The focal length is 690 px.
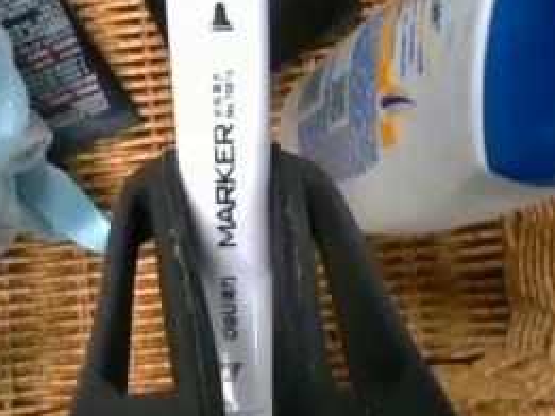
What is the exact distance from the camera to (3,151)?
0.170 m

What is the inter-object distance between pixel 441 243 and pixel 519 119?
0.148m

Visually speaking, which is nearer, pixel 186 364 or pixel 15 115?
pixel 186 364

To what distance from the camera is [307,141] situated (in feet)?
0.691

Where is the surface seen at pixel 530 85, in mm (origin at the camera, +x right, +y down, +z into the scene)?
(38, -19, 113)

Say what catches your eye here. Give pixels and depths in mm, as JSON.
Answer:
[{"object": "marker", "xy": [213, 98], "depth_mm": 103}]

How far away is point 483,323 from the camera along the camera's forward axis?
0.852 feet

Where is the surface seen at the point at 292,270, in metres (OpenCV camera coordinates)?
(0.002, 0.009, 0.096)

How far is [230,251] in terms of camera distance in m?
0.111

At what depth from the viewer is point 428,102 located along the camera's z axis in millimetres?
137

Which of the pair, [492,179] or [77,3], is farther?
[77,3]

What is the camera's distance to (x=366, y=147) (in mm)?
169

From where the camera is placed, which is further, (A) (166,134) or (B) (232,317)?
(A) (166,134)

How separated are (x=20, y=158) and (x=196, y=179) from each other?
0.110 metres

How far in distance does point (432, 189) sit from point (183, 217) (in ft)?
0.213

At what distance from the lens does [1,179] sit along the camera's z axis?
184mm

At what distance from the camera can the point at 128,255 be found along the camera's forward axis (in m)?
0.101
